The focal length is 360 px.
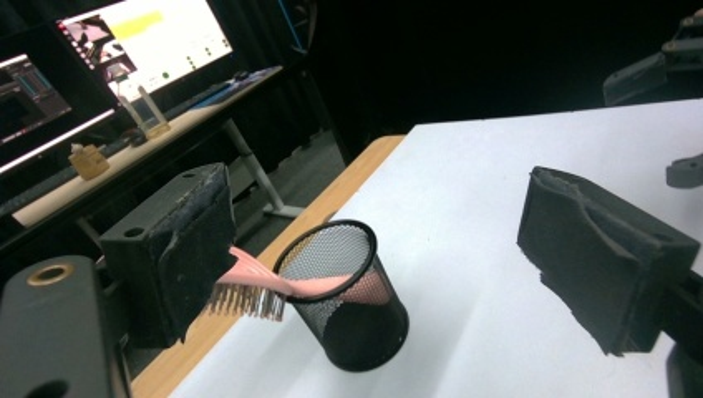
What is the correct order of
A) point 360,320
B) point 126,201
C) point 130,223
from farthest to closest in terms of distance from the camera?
point 126,201 > point 360,320 > point 130,223

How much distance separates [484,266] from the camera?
34.5 centimetres

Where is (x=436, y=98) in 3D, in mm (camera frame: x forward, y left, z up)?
(1400, -332, 392)

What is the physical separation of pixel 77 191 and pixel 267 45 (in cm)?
168.8

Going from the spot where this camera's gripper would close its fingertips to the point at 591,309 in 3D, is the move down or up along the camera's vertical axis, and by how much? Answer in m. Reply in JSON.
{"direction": "down", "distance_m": 0.022}

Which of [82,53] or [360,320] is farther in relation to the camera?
[82,53]

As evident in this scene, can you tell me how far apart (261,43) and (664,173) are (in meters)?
2.37

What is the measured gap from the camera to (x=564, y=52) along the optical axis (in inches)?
39.96

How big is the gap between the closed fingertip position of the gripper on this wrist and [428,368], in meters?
0.22

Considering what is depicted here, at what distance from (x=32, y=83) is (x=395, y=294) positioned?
1.55 meters

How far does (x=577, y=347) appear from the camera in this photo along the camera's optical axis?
0.25m

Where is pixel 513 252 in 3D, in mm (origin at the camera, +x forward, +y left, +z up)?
(345, -155, -51)

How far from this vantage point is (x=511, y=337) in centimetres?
27.8

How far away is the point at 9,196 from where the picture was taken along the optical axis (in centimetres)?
121.4

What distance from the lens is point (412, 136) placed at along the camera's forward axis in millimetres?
632

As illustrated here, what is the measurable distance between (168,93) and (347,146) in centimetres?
87.5

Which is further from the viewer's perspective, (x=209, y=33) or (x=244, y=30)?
(x=244, y=30)

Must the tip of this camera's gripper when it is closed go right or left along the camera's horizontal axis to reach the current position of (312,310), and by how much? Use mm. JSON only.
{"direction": "left", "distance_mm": 38}

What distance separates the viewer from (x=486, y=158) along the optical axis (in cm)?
49.0

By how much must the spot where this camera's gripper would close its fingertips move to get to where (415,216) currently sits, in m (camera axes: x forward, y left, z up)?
(0.338, -0.070, -0.019)

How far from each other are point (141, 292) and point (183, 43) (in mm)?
1821

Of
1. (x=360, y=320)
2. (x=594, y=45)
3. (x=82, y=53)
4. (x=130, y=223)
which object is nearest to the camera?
(x=130, y=223)

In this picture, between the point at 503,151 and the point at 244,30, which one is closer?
the point at 503,151

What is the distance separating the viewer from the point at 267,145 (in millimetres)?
2418

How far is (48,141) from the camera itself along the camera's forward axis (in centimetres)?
127.4

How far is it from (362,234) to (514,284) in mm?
143

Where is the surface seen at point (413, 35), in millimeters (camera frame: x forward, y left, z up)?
(1306, -226, 596)
